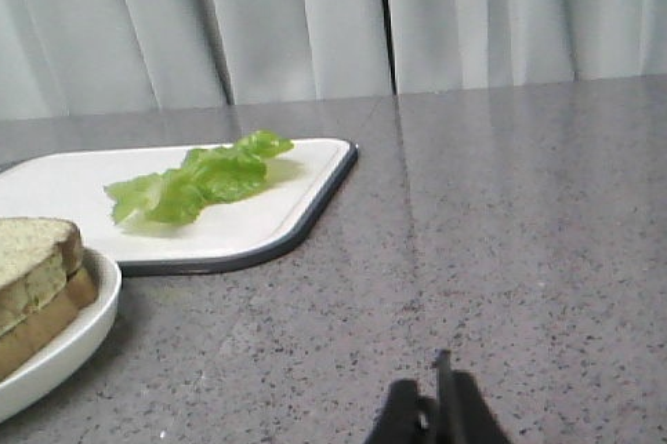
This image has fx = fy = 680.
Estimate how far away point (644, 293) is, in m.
0.320
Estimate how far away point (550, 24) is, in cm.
71.3
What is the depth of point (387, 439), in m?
0.091
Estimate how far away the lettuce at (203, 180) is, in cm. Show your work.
Physical size ≈ 13.4 cm
Edges: (114, 219), (291, 142)
Apparent size = √((291 − 114)² + (219 − 142)²) = 193 px
Distance from the camera = focal length × physical size / apparent size = 680 × 13.4 / 193 = 47.2 cm
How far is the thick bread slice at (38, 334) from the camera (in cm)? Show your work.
Physical size ≈ 1.6 cm
Edges: (24, 317), (46, 344)
Apparent size = √((46 − 24)² + (344 − 317)²) = 35 px
Distance from the camera = focal length × physical size / apparent size = 680 × 1.6 / 35 = 31.1 cm
